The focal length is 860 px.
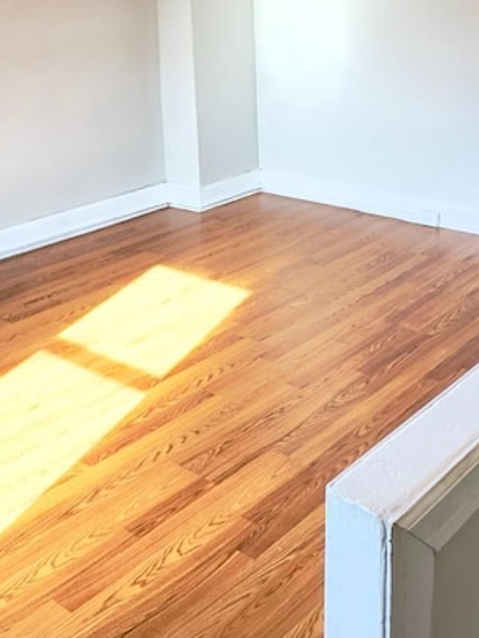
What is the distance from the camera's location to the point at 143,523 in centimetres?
249

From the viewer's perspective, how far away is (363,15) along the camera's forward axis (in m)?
4.52

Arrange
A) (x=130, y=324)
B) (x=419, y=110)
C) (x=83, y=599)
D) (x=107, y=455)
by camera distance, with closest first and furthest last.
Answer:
(x=83, y=599) → (x=107, y=455) → (x=130, y=324) → (x=419, y=110)

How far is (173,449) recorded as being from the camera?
2.81 metres

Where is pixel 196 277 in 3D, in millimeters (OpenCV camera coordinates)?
(-202, -200, 4083)

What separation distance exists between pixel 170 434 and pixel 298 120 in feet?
8.90

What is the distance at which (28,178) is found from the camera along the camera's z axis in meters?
4.39

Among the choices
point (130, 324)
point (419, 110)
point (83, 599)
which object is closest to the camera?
point (83, 599)

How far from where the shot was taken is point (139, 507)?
2554 millimetres

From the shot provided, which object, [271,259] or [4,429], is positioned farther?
[271,259]

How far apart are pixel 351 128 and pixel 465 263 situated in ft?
3.77

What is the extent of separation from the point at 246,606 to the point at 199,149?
3.19m

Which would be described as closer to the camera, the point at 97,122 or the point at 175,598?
the point at 175,598

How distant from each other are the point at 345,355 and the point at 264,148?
2.30 metres

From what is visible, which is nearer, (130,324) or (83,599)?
(83,599)

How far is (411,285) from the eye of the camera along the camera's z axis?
3901 mm

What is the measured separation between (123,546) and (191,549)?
0.18 metres

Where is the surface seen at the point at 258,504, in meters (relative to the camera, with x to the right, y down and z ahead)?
(0.05, 0.51, 2.55)

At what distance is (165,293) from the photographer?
392 centimetres

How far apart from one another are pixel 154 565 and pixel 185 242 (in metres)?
2.43

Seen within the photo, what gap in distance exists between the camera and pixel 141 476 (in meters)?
2.69

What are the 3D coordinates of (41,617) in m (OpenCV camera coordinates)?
(-0.47, 0.69, 2.19)

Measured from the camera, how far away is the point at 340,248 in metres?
4.37
